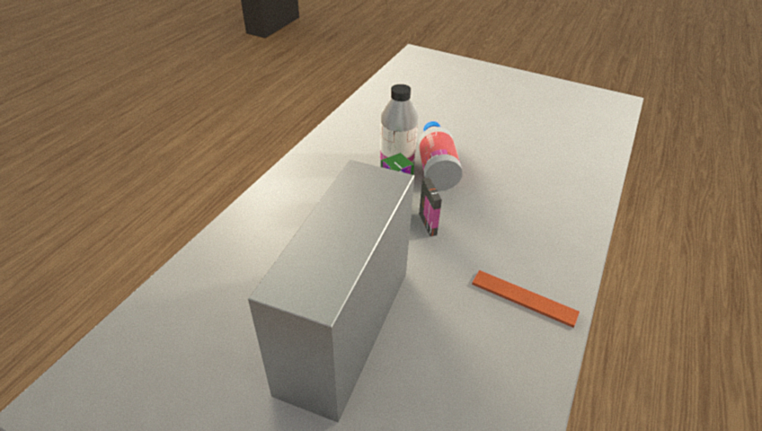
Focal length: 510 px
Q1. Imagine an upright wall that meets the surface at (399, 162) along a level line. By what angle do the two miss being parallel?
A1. 90 deg.

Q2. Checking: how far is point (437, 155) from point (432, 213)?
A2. 12.0 cm.

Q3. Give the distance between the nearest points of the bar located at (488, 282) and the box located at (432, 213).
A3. 8.4 cm.

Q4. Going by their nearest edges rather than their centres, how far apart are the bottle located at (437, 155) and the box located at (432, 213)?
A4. 5.2 cm.

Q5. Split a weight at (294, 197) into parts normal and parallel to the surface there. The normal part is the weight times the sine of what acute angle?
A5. 90 deg.

